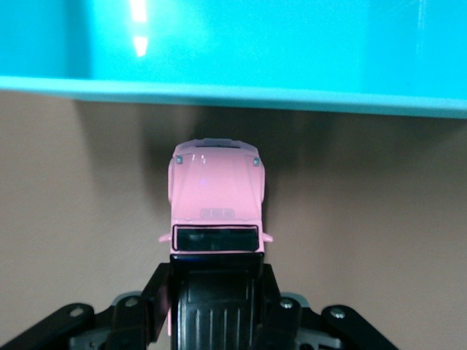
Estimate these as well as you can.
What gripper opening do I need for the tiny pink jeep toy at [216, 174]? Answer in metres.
0.051 metres
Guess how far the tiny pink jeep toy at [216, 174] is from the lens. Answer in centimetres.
15.1 centimetres
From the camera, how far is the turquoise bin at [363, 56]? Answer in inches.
7.8 inches
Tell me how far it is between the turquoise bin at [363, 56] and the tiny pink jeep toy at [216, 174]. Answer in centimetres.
13.9 centimetres
